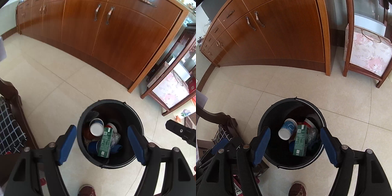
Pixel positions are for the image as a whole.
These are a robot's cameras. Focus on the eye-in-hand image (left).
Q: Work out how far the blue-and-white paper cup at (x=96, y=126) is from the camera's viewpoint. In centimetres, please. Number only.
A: 36.1
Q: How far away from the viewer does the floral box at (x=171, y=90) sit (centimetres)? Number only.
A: 51.9
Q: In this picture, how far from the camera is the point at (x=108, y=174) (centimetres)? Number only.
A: 37.9
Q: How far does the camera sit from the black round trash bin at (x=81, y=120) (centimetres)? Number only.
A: 27.7
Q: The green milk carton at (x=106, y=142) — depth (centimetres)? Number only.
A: 35.6
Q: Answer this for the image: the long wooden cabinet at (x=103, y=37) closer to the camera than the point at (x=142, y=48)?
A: no
